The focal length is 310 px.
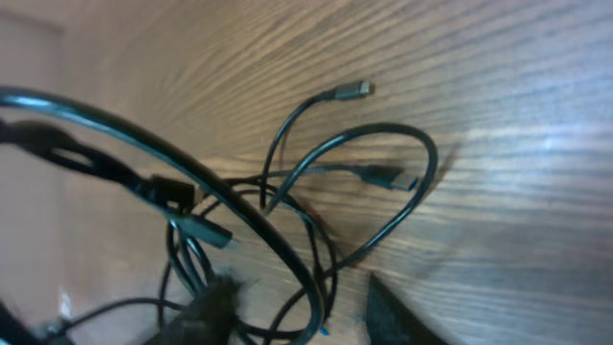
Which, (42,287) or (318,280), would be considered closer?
(318,280)

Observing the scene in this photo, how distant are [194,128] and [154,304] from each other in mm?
277

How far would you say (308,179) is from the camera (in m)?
0.258

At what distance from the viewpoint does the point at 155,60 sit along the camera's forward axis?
1.466ft

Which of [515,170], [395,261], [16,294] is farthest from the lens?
[16,294]

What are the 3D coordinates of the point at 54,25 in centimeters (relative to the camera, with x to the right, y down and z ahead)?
(-65.3, -38.1, 80.5)

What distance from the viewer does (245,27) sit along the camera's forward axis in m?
0.312

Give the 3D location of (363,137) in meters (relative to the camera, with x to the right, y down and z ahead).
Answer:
(0.043, -0.024, 0.224)

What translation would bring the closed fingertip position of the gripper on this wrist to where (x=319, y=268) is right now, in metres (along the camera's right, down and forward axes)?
(0.013, 0.044, 0.156)

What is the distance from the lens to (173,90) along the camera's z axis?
1.353 ft

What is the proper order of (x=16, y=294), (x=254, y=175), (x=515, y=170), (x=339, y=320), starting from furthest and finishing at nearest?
1. (x=16, y=294)
2. (x=254, y=175)
3. (x=339, y=320)
4. (x=515, y=170)

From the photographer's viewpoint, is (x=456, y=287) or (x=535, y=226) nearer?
(x=535, y=226)

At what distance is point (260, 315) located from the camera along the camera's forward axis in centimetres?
30.1

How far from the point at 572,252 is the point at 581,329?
0.119ft

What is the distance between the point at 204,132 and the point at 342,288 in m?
0.235

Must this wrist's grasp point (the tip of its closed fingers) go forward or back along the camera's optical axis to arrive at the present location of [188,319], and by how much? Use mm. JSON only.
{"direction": "back", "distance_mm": 33}

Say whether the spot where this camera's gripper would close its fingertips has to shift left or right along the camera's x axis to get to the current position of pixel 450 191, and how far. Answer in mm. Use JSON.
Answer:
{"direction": "right", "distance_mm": 88}

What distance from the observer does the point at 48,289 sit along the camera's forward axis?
2.718 feet

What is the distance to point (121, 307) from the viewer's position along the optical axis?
547 mm

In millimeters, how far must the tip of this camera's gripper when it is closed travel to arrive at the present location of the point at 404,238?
129

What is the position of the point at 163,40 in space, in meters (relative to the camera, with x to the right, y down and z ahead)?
(-0.197, -0.183, 0.433)

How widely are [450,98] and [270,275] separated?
0.696 feet

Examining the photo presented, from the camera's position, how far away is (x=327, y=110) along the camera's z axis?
245mm

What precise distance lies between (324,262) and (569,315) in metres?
0.150

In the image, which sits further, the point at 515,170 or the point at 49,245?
the point at 49,245

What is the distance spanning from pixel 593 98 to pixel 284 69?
20.8cm

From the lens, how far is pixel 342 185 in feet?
0.777
